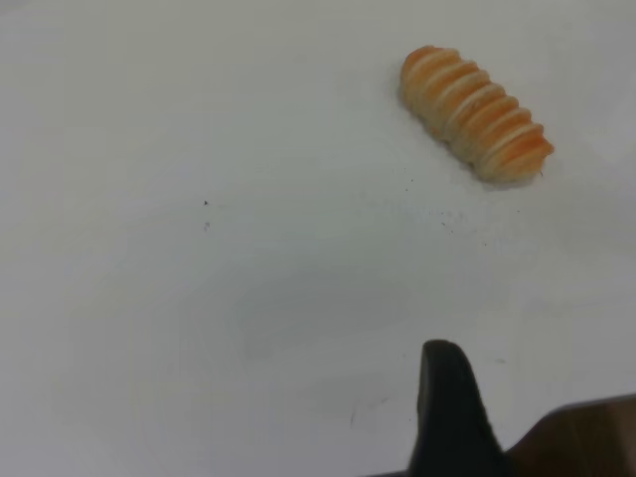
depth from camera for the bread near (476, 115)
Round it. Say it as you would aloud.
Forty-seven centimetres.
What would a ruler say the bread near (476, 115) is, lengthwise? Round it. Say it as you would aloud.
Fifteen centimetres.
